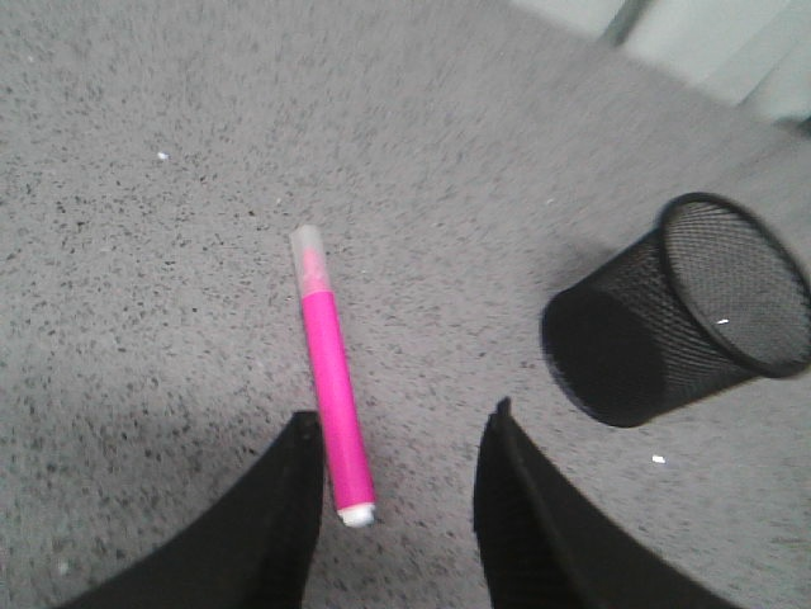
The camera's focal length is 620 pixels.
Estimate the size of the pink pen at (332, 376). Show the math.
Real span ≈ 13.9 cm
Endpoints: (305, 224), (359, 525)
Span in the image = sqrt((359 - 305)^2 + (525 - 224)^2) = 306 px
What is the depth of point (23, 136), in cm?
27.4
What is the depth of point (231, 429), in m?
0.25
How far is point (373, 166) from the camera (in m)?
0.35
